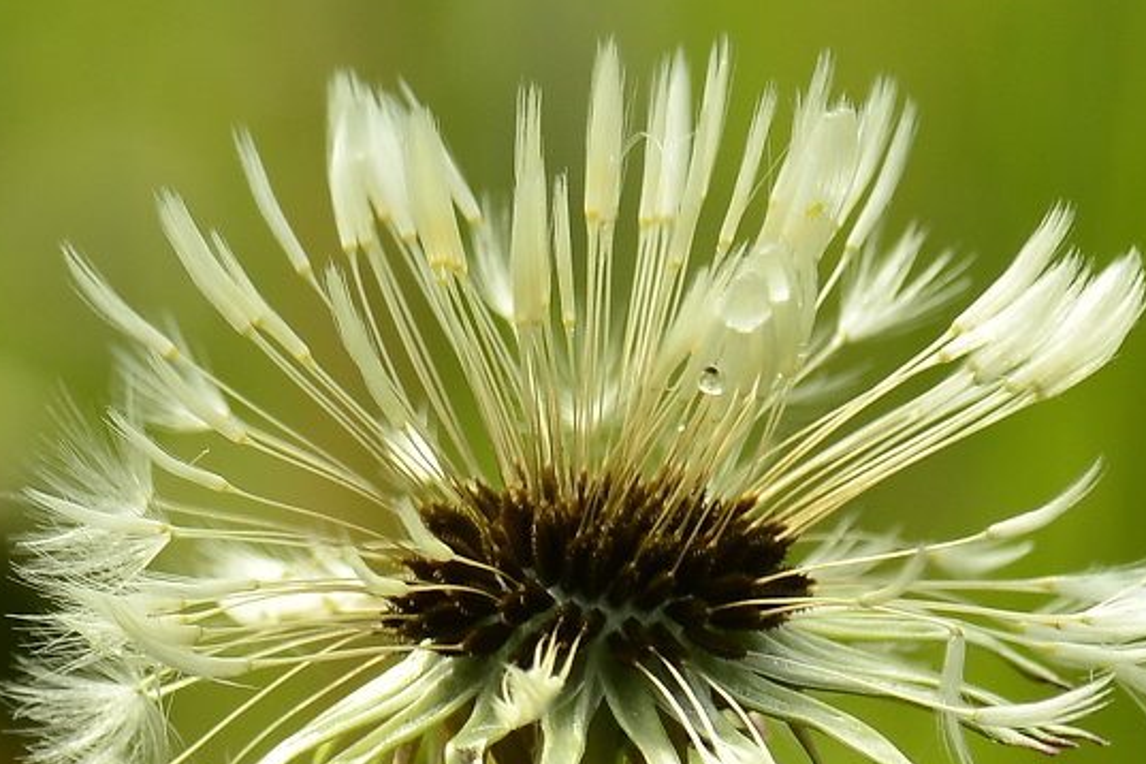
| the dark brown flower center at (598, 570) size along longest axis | 0.014 m. |
